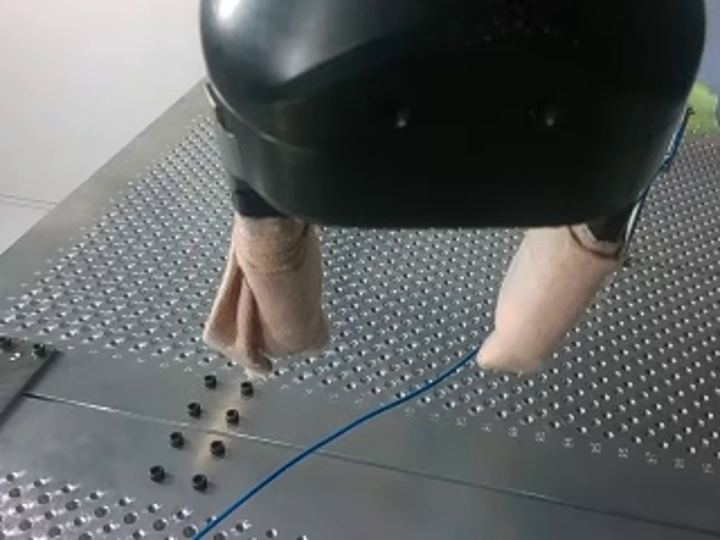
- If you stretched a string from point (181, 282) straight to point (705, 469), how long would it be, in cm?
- About 46.2 centimetres apart.
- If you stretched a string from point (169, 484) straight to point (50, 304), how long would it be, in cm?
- About 23.4 centimetres apart.
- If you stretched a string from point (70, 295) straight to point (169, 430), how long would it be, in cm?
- About 19.3 centimetres apart.
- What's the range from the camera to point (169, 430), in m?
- About 0.493 metres from the camera.
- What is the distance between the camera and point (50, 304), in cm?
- The camera is 60.3 centimetres from point (50, 304).
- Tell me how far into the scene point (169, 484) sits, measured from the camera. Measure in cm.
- I'd say 45.6 centimetres.
